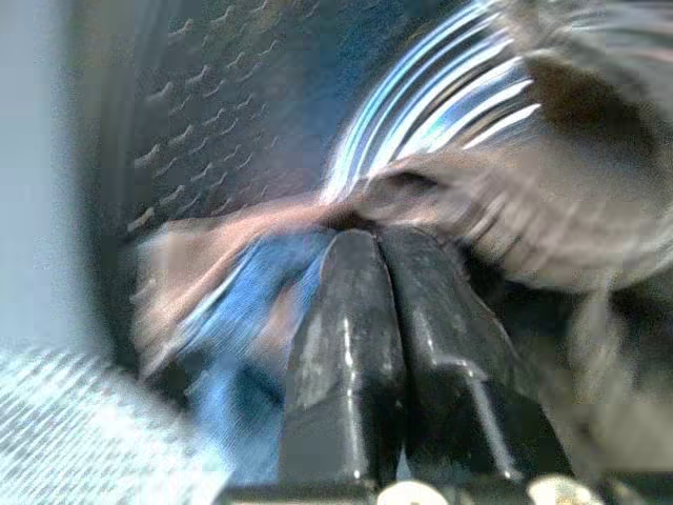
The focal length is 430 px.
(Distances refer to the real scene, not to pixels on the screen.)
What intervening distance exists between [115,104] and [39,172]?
0.214 feet

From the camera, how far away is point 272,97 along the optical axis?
39.6 centimetres

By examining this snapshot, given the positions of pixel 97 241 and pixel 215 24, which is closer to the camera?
pixel 97 241

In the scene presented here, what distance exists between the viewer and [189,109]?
33.7 centimetres

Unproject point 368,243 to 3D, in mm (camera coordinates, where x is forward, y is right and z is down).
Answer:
(75, 6, -1)

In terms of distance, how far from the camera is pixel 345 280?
66 millimetres

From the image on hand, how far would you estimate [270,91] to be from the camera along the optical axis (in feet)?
1.29

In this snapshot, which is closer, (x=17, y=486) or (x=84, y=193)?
(x=17, y=486)

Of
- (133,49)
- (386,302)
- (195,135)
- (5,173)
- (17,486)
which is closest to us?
(386,302)

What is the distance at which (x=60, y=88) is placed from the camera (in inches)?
9.38

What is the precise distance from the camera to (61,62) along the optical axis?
0.772 feet

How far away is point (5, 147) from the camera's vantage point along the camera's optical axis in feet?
0.75

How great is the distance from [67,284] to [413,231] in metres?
0.24

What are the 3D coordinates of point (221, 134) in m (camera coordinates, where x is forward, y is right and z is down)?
(0.370, -0.101, -0.100)

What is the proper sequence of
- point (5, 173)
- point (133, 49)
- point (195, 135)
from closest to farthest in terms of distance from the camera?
point (5, 173) → point (133, 49) → point (195, 135)

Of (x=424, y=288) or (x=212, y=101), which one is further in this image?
(x=212, y=101)

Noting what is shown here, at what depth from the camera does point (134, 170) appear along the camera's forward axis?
0.30 m

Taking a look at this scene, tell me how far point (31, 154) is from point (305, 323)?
0.25 metres

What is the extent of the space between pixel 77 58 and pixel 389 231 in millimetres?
250

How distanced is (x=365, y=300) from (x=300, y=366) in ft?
0.04

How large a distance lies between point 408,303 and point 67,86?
10.28 inches

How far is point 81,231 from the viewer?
0.26m

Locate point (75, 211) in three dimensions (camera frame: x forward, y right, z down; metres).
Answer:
(0.254, -0.158, -0.022)
